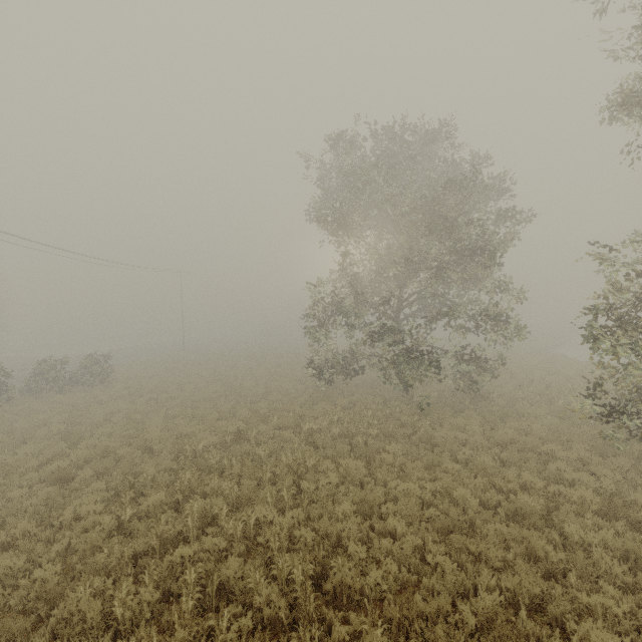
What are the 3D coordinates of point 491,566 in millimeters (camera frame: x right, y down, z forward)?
(3275, 4725, 6184)

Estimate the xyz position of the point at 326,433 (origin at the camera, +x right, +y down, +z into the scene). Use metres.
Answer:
(0.21, 4.36, 12.39)

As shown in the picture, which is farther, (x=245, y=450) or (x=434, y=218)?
(x=434, y=218)

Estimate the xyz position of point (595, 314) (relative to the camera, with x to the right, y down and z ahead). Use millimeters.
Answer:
(7024, -167, 8219)

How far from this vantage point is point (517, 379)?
2112cm

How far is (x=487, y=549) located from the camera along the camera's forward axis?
682 cm

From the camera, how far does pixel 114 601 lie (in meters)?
5.36

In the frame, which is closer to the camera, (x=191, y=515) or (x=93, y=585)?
(x=93, y=585)

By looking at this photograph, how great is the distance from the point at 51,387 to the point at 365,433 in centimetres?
2309

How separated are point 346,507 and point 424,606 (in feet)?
9.15

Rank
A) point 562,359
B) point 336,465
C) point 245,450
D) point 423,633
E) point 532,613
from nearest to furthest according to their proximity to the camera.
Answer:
point 423,633
point 532,613
point 336,465
point 245,450
point 562,359

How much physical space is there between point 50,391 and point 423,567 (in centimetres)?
2602

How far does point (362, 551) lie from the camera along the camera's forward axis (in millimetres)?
6457

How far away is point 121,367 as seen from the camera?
3438 centimetres

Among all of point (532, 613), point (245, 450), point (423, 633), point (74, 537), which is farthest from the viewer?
point (245, 450)

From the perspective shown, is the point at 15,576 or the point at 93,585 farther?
the point at 15,576

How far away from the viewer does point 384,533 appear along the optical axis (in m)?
7.47

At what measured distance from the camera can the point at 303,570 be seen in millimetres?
6219

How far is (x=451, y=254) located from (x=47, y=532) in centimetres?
1545

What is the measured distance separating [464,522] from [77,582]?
27.0 feet
